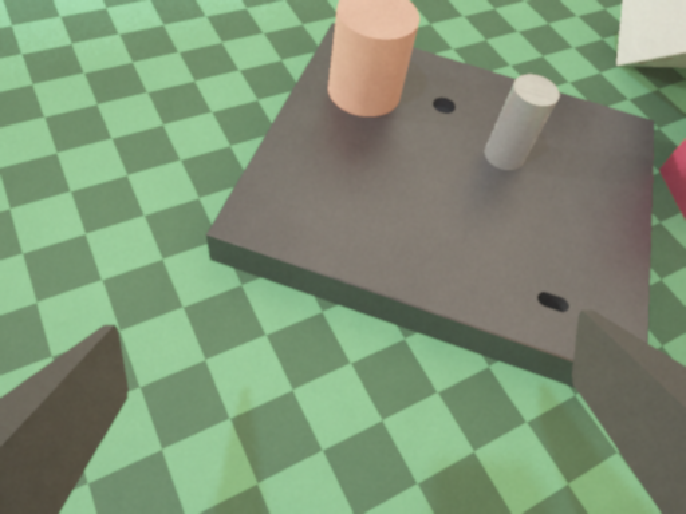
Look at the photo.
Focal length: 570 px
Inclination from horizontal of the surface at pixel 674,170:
90 deg
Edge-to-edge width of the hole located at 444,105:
10 mm
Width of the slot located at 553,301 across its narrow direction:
6 mm
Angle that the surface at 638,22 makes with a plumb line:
0 deg
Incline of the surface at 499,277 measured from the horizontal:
0 deg
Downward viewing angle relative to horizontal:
56 deg
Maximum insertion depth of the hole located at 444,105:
5 mm
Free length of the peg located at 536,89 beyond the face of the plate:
34 mm
